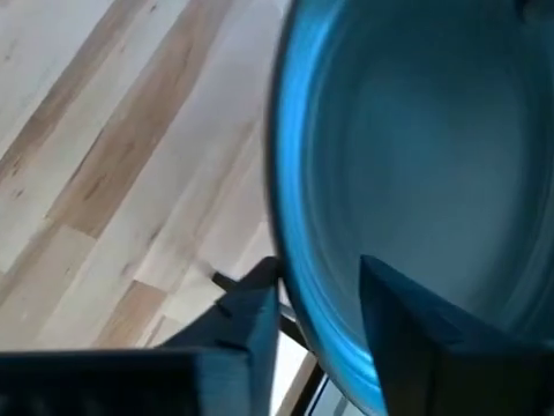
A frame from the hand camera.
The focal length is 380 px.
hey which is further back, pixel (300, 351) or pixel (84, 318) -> Pixel (300, 351) is more distant.
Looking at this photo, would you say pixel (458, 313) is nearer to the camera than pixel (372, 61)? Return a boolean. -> true
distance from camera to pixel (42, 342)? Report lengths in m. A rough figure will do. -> It's roughly 0.31 metres from the lens.
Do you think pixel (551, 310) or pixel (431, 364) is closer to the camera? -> Pixel (431, 364) is nearer.
